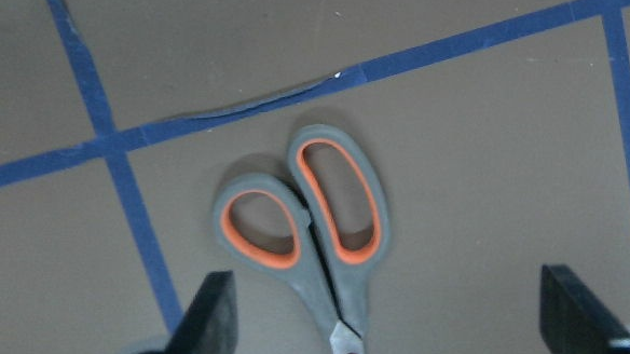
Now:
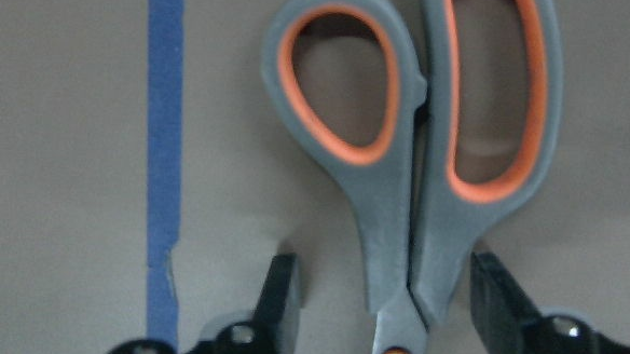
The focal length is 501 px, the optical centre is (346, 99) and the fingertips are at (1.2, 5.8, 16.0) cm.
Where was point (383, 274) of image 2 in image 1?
[325, 319]
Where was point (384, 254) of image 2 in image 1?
[320, 308]
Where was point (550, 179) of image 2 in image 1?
[396, 233]
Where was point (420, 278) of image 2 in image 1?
[345, 313]
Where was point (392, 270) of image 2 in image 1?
[328, 315]
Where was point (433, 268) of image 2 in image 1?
[350, 305]
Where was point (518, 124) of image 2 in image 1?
[366, 211]
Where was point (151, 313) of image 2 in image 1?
out of view
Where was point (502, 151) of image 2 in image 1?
[365, 227]
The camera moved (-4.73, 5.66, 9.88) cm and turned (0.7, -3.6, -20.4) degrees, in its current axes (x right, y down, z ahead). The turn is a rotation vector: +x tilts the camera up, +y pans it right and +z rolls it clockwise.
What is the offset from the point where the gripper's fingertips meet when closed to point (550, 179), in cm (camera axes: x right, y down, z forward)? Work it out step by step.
Same point in image 1: (396, 233)
Lens distortion: small
Corrected for the turn = (396, 233) rotated by (-0.7, 3.6, 20.4) degrees = (376, 255)
Disparity in x = 376 - 550 = -174 px
Pixels from centre = 376 - 346 = 30 px
Depth = (focal length · move right - pixels from centre · move ahead) / disparity = (501 · (-4.73) - 30 · 9.88) / (-174) = (-2369.73 - 296.4) / (-174) = -2666.13 / (-174) = 15.3 cm
Right of the camera = (x - centre x) · depth / focal length = (550 - 346) · 15.3 / 501 = 6.2 cm
Down from the camera = (y - centre y) · depth / focal length = (179 - 99) · 15.3 / 501 = 2.4 cm
From the fingertips = (right, down, depth) - fingertips = (6.2, 2.4, 15.3) - (1.2, 5.8, 16.0) = (5.0, -3.4, -0.7) cm
If I closed now, would that point be between the fingertips? no
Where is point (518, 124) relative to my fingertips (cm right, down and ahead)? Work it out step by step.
Same point in image 1: (366, 211)
Lens distortion: small
Corrected for the turn = (366, 211) rotated by (-0.7, 3.6, 20.4) degrees = (355, 223)
Disparity in x = 355 - 518 = -163 px
Pixels from centre = 355 - 346 = 9 px
Depth = (focal length · move right - pixels from centre · move ahead) / disparity = (501 · (-4.73) - 9 · 9.88) / (-163) = (-2369.73 - 88.92) / (-163) = -2458.65 / (-163) = 15.1 cm
Right of the camera = (x - centre x) · depth / focal length = (518 - 346) · 15.1 / 501 = 5.2 cm
Down from the camera = (y - centre y) · depth / focal length = (124 - 99) · 15.1 / 501 = 0.8 cm
From the fingertips = (right, down, depth) - fingertips = (5.2, 0.8, 15.1) - (1.2, 5.8, 16.0) = (4.0, -5.0, -0.9) cm
If I closed now, would that point be between the fingertips? no
